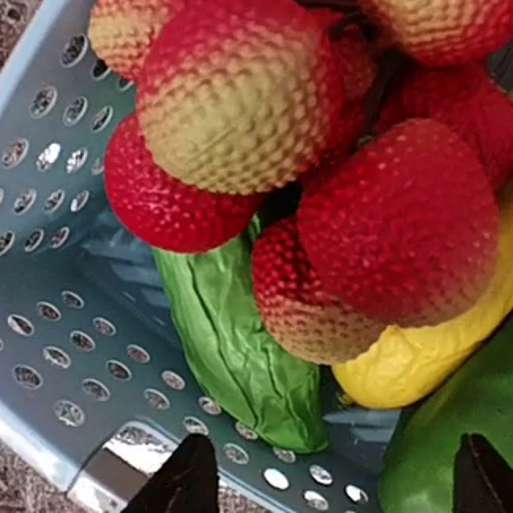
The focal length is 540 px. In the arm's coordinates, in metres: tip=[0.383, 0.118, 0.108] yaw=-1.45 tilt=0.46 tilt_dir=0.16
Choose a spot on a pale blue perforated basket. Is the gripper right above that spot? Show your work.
Pale blue perforated basket: at (38, 316)
Spot straight below the gripper: (341, 375)
Gap right in the picture ≈ -0.092 m
Gap up in the picture ≈ 0.014 m
Picture right, in the arm's axes = (cos(yaw), sin(yaw)) = (cos(-1.45), sin(-1.45)) = (0.121, -0.993)
Picture up, in the arm's axes = (-sin(yaw), cos(yaw)) = (0.993, 0.121)
Move = gap right * picture right + gap up * picture up = -0.092 * (0.121, -0.993) + 0.014 * (0.993, 0.121) = (0.003, 0.093) m
Goal = tip + move = (0.383, 0.118) + (0.003, 0.093) = (0.386, 0.211) m
Distance to move = sqrt(0.003^2 + 0.093^2) = 0.093 m
Lined up (within 0.02 m)? 0.093 >= 0.02, so no
